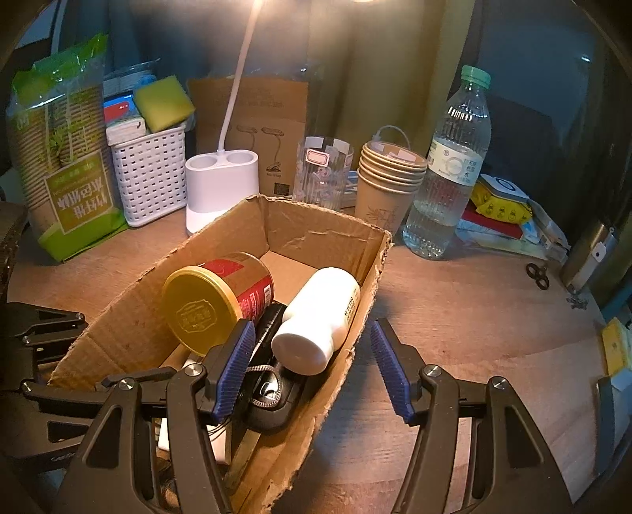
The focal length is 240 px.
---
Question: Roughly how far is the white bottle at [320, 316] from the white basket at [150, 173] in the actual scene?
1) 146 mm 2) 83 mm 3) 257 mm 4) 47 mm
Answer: 3)

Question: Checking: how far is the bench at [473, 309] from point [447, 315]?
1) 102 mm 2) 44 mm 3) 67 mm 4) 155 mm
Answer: 2)

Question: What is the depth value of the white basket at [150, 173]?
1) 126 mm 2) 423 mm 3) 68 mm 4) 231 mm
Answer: 4)

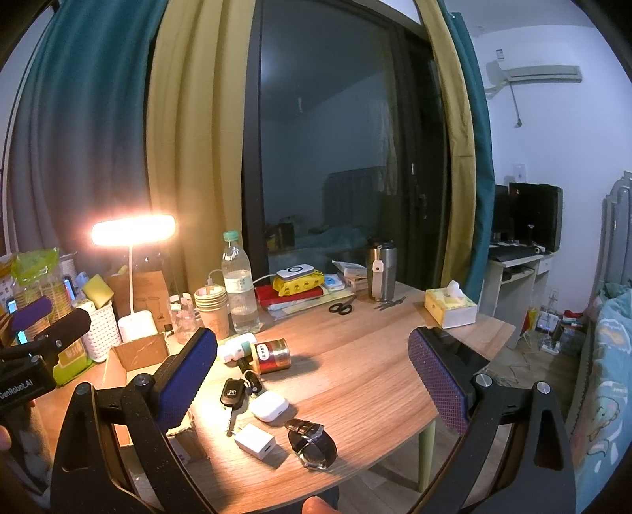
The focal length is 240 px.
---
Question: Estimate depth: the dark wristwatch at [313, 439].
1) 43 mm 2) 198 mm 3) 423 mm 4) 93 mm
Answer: 2)

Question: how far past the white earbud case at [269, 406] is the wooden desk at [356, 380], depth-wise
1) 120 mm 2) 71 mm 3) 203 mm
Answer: 2)

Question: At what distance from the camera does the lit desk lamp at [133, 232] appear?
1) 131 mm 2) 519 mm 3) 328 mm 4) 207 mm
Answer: 3)

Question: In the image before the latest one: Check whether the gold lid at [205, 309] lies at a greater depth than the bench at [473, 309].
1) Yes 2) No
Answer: 2)

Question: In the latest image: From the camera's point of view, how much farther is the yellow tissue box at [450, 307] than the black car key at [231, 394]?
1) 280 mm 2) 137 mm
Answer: 2)

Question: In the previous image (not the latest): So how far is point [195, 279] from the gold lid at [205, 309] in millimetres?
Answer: 17 mm.

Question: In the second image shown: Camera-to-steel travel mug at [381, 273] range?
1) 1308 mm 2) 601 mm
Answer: 2)

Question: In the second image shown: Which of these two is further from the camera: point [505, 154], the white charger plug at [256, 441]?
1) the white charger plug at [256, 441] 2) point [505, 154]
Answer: 2)

